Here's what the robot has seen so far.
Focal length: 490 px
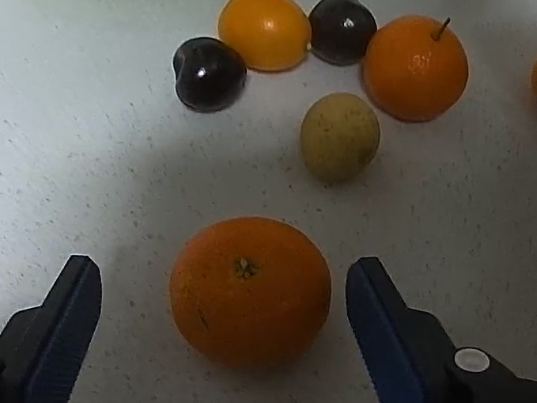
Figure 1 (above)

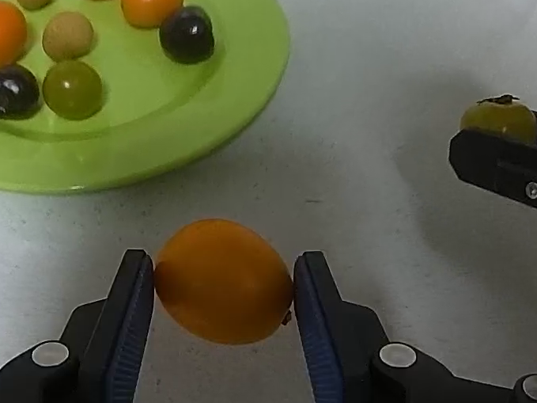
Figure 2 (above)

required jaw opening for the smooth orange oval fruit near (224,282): 0.04 m
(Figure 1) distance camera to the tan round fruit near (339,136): 0.15 m
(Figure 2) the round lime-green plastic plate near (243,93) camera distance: 0.23 m
